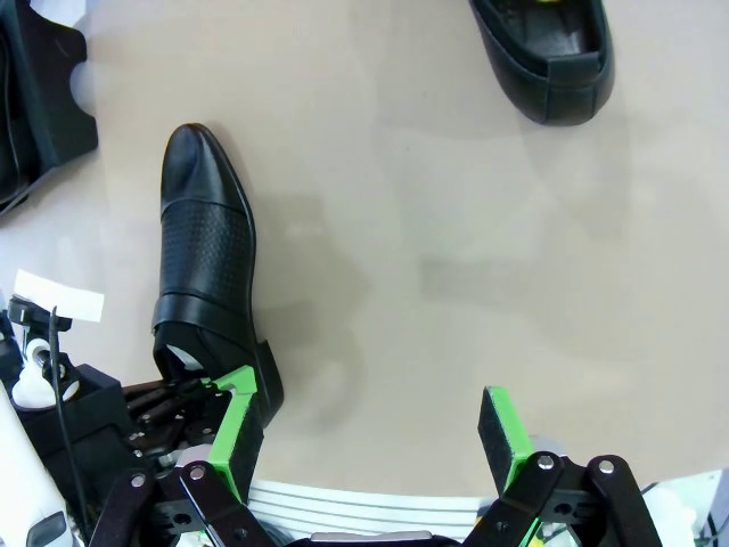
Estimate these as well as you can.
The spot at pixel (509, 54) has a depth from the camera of 16 cm.
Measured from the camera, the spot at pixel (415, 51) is 26 cm away.
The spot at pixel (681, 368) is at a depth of 24 cm.
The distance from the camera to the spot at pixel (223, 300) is 30 cm.
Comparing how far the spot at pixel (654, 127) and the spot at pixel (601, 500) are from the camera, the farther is the spot at pixel (654, 127).
